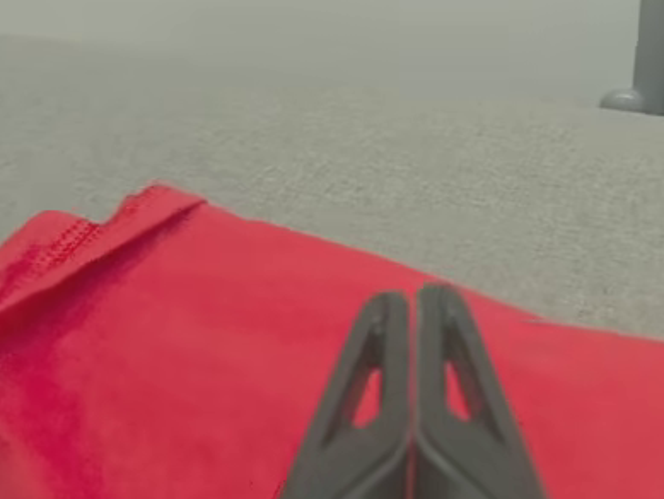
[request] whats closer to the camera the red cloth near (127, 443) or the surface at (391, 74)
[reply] the red cloth near (127, 443)
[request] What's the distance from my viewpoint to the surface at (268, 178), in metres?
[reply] 0.366 metres
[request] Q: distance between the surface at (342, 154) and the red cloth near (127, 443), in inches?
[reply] 8.2 inches
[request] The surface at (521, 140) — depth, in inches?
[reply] 15.4 inches
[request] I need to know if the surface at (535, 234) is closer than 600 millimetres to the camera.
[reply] yes
